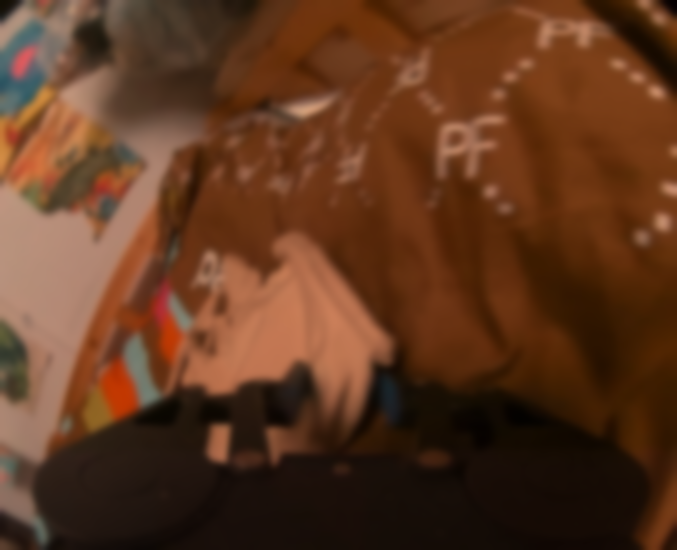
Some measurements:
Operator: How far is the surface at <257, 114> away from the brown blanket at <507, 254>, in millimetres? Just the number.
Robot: 539
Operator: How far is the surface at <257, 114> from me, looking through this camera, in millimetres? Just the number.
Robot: 493
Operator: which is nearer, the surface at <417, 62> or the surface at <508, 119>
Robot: surface at <508, 119>
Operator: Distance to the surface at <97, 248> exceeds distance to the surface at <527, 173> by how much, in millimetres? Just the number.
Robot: 510
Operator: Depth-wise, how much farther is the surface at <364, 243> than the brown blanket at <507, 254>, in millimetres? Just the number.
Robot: 87
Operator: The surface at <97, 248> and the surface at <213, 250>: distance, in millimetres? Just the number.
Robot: 414
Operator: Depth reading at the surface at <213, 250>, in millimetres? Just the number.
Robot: 478
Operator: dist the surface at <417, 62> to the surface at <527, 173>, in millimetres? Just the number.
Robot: 102
